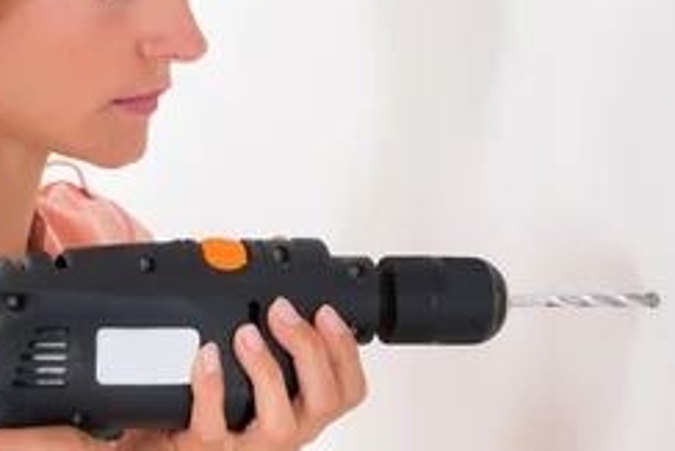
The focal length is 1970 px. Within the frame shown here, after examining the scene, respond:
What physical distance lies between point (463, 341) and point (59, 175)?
1.19 meters

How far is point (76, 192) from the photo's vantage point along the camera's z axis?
140cm

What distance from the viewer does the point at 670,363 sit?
1.00m

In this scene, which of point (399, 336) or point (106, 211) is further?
point (106, 211)

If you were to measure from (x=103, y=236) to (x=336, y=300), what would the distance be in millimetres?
436

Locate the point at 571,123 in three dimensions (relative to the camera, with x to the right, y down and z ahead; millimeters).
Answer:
(128, -56, 1086)

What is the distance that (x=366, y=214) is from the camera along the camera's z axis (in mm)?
1363

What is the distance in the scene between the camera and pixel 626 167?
103cm

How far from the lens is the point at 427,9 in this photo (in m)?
1.24

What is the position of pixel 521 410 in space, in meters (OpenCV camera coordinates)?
(0.11, 0.11, 1.17)

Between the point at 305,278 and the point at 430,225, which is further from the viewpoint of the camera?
the point at 430,225

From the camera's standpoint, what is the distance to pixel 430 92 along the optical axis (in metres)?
1.25

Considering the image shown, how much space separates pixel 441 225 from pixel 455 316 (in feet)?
0.91

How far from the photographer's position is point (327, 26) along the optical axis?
1402 mm

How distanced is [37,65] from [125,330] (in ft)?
0.77

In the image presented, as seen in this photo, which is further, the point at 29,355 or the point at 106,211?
the point at 106,211

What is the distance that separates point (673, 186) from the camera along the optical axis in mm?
988

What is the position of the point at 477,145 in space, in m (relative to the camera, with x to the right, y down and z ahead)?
(0.08, -0.05, 1.20)

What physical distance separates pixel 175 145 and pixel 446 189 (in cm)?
52

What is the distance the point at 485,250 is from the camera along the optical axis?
1194mm

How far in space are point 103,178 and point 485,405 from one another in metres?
0.79
